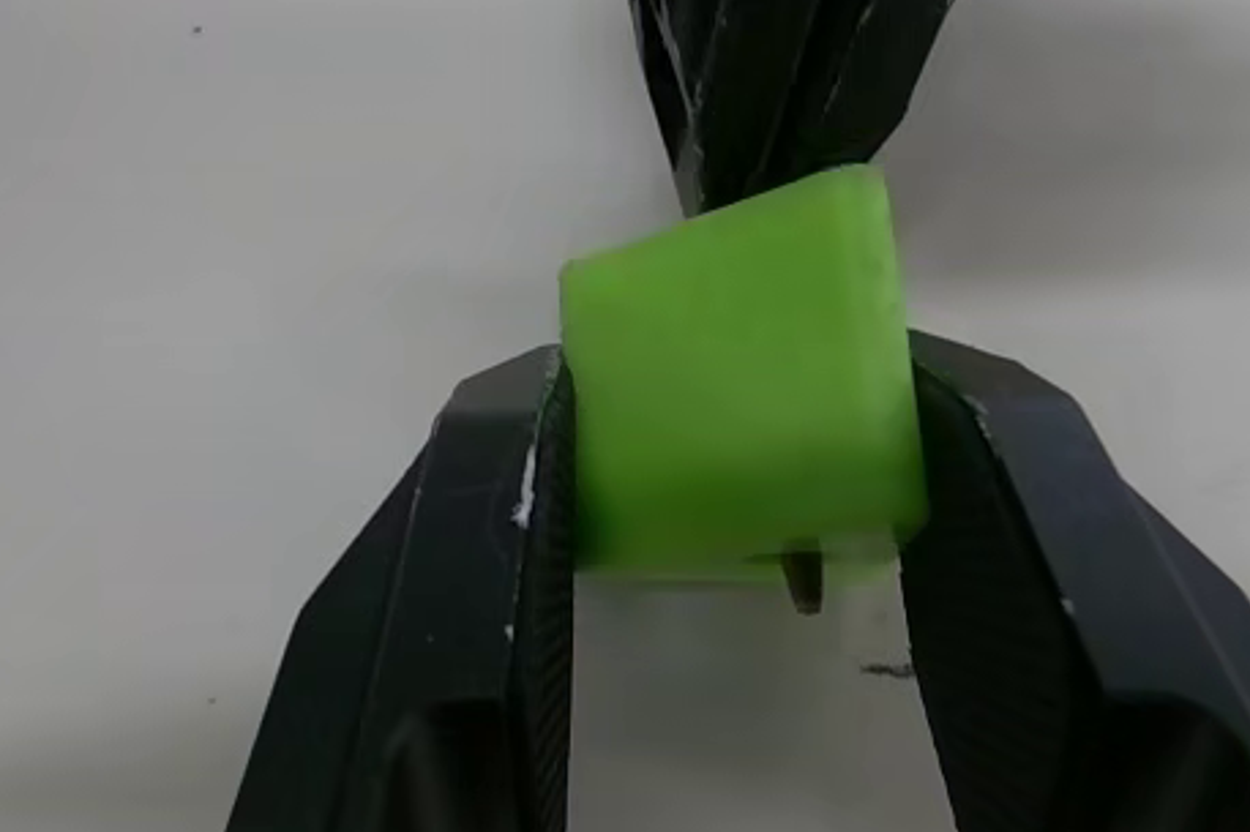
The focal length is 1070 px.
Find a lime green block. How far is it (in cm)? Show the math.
Pixel: (738, 369)
Endpoints: (578, 398), (909, 361)
Size in the image = √((909 - 578)² + (398 - 361)²) = 333 px
True size ≈ 2.6 cm
Distance from the camera = focal length × true size / size in the image = 1070 × 2.6 / 333 = 8.4 cm
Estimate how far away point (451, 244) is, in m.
0.11
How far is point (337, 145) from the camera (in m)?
0.11
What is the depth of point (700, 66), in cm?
8.0
